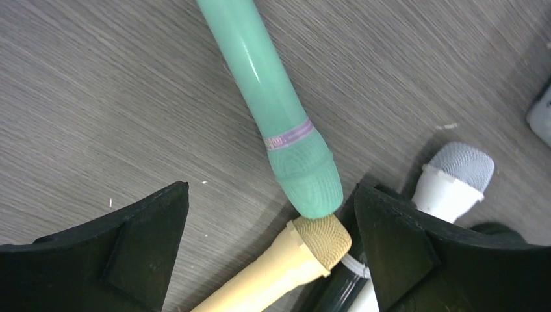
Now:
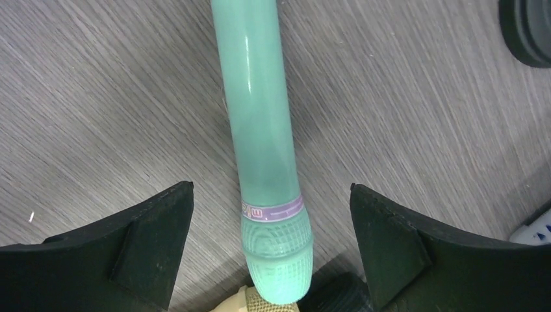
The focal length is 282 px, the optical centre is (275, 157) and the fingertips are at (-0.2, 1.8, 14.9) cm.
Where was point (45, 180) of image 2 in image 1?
[112, 170]
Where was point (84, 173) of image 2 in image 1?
[138, 157]
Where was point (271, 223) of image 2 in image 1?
[290, 145]
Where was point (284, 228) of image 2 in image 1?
[302, 146]
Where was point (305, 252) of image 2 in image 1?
[327, 163]
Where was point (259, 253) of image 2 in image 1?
[289, 174]
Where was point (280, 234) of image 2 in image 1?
[301, 152]
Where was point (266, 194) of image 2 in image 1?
[279, 123]
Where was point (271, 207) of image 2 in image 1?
[286, 131]
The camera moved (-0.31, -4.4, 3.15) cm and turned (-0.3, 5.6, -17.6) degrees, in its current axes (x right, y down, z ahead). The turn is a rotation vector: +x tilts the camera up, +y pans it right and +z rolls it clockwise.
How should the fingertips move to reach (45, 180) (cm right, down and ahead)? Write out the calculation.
In image 1: (112, 170)
Lens distortion: small
Corrected for the turn = (112, 170) rotated by (0.3, -5.6, 17.6) degrees = (78, 112)
Disparity in y = 112 - 180 = -68 px
Pixels from centre = 112 - 157 = -45 px
Depth = (focal length * move down - pixels from centre * move ahead) / disparity = (282 * (-4.4) - (-45) * 3.15) / (-68) = (-1240.8 - (-141.75)) / (-68) = -1099.05 / (-68) = 16.2 cm
Right of the camera: about -13.4 cm
Down from the camera: about 1.3 cm
Offset = (right, down, depth) - fingertips = (-13.4, 1.3, 16.2) - (-0.2, 1.8, 14.9) = (-13.2, -0.5, 1.3) cm
Is that point where the fingertips would close? no
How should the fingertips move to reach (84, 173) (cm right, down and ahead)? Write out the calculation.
In image 1: (138, 157)
Lens distortion: small
Corrected for the turn = (138, 157) rotated by (0.3, -5.6, 17.6) degrees = (110, 107)
Disparity in y = 107 - 173 = -66 px
Pixels from centre = 107 - 157 = -50 px
Depth = (focal length * move down - pixels from centre * move ahead) / disparity = (282 * (-4.4) - (-50) * 3.15) / (-66) = (-1240.8 - (-157.5)) / (-66) = -1083.3 / (-66) = 16.4 cm
Right of the camera = (x - centre x) * depth / focal length = (84 - 275) * 16.4 / 282 = -11.1 cm
Down from the camera = (y - centre y) * depth / focal length = (173 - 157) * 16.4 / 282 = 0.9 cm
Offset = (right, down, depth) - fingertips = (-11.1, 0.9, 16.4) - (-0.2, 1.8, 14.9) = (-10.9, -0.9, 1.5) cm
Is that point where the fingertips would close? no
